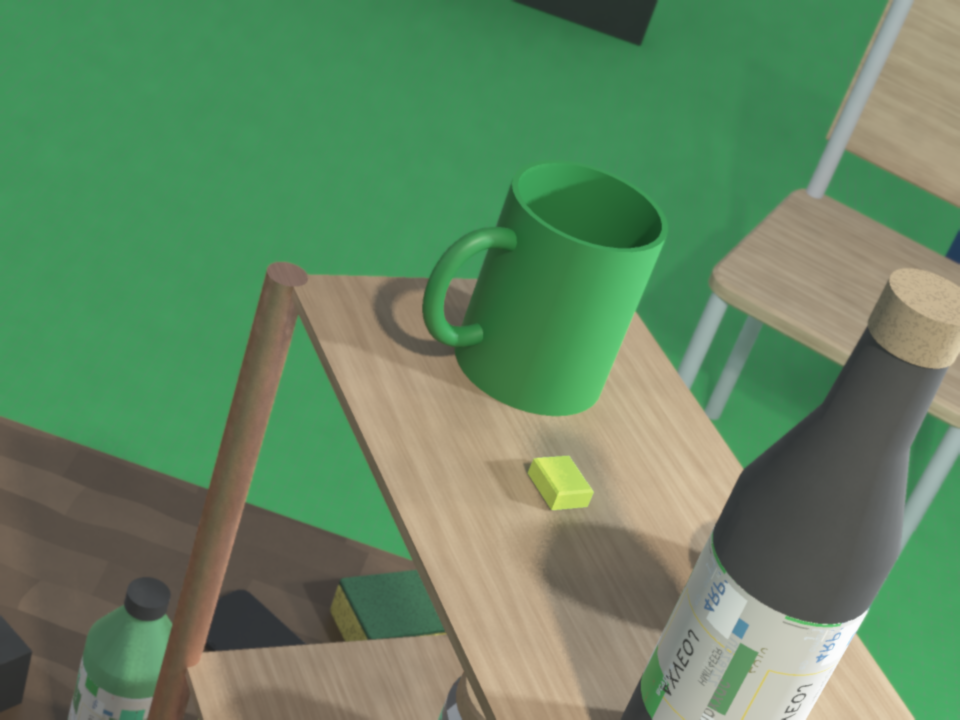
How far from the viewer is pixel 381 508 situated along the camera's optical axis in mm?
2626

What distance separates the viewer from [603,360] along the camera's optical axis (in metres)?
0.845

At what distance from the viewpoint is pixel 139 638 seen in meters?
1.220

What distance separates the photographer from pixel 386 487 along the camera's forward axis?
2.542 feet

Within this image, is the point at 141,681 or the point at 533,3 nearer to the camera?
the point at 141,681

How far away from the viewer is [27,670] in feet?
4.305

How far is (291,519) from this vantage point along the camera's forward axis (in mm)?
1587

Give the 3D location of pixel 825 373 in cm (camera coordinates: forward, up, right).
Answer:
(330.4, -2.5, 64.4)

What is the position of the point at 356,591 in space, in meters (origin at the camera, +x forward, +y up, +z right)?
(1.480, -0.193, -0.103)

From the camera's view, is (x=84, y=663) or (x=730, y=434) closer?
(x=84, y=663)

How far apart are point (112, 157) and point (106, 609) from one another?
1876mm

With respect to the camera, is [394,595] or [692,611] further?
[394,595]

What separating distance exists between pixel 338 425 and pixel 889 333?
2.231 m

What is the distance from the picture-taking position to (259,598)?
1.495 metres

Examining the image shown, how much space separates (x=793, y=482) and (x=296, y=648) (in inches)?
21.40

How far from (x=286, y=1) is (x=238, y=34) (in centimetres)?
23.5

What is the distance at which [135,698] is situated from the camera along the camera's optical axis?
4.044 feet
